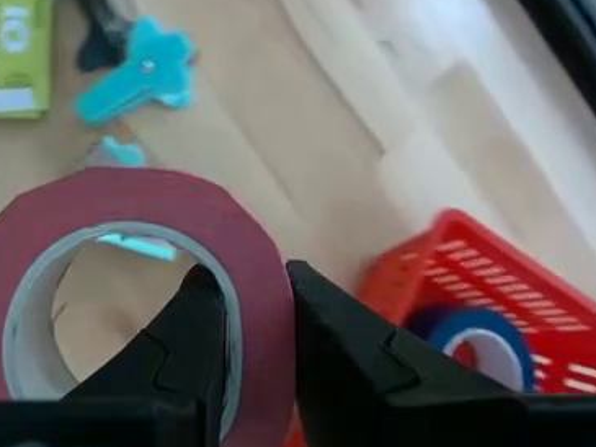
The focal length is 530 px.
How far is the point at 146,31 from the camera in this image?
0.193 m

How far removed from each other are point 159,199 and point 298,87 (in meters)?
0.183

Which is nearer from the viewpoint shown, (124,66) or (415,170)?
(124,66)

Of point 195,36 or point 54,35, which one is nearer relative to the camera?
point 54,35

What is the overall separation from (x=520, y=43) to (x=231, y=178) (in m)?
0.190

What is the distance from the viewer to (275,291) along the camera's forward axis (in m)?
0.092

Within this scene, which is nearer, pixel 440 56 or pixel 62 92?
pixel 62 92

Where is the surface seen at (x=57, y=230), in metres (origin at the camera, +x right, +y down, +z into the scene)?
(-0.041, 0.001, 0.086)

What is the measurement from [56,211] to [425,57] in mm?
246

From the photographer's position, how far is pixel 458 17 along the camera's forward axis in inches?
11.86

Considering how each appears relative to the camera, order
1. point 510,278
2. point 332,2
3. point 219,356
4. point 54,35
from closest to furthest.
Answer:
point 219,356 → point 54,35 → point 510,278 → point 332,2

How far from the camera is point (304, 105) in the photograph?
260mm

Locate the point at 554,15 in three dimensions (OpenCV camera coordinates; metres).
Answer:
(0.139, -0.115, 0.312)

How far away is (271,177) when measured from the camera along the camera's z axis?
9.82 inches

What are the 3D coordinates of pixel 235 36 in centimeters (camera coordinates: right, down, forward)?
(-3.0, -8.9, 24.9)

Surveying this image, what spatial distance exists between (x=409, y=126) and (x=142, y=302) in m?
0.160

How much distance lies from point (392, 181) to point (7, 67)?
18.5 centimetres

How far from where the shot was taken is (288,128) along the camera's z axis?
25.5 cm

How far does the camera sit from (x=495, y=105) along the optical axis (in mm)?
304

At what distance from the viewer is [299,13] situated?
26.4cm

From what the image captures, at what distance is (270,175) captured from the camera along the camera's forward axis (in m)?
0.249

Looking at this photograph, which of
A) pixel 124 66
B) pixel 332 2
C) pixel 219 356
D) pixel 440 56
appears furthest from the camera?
pixel 440 56

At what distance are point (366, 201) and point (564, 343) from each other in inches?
4.26
